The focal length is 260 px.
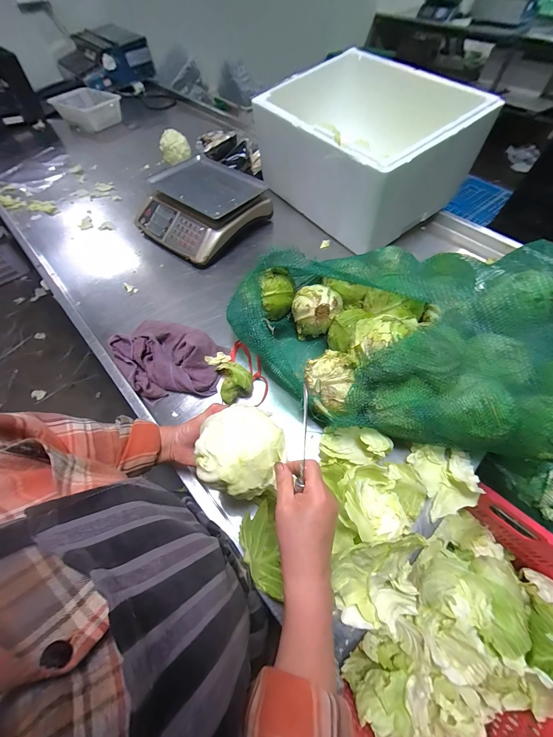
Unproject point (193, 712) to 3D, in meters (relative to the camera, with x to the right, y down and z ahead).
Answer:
(-0.051, 0.210, 0.161)

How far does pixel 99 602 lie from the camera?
0.167 meters

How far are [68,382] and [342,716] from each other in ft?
5.573

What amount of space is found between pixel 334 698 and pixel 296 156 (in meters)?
1.157

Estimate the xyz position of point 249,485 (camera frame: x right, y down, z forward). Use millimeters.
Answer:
(-33, 141, 320)

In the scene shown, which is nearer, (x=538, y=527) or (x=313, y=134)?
(x=538, y=527)

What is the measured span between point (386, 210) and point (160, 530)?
0.844 meters

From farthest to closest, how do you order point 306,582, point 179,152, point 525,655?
point 179,152
point 525,655
point 306,582

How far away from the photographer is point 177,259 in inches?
32.25

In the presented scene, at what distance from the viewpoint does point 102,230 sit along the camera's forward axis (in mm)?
902

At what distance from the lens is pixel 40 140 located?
1188 mm

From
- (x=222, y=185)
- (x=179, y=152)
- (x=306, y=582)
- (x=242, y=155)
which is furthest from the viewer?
(x=179, y=152)

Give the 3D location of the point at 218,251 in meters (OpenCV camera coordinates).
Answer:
(-0.175, -0.355, 0.805)

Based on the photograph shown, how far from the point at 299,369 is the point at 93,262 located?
85.2 cm

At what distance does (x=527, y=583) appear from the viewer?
0.652 meters

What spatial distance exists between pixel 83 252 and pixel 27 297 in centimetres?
117.9

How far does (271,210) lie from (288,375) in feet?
2.027

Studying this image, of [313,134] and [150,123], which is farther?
[150,123]

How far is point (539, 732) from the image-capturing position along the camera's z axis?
521 millimetres

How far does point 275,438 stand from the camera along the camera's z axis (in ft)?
1.125

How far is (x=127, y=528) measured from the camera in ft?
0.703

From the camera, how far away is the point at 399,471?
0.473 metres

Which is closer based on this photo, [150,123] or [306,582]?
[306,582]
